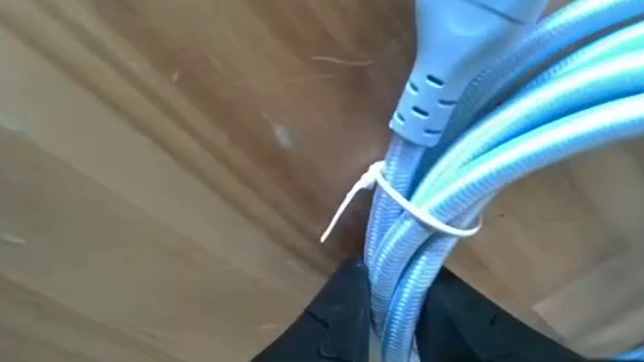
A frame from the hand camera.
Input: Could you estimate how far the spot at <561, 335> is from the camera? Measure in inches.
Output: Somewhere near 5.0 inches.
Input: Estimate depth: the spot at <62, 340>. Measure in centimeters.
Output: Around 10.5 centimeters.
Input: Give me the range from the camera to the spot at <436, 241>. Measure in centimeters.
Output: The camera is 8.3 centimeters from the spot at <436, 241>.
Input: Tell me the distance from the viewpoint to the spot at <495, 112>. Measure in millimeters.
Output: It's roughly 77 millimeters from the lens.
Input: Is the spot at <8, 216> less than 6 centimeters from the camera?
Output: nope
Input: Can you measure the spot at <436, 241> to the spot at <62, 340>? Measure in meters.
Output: It's about 0.092 meters.
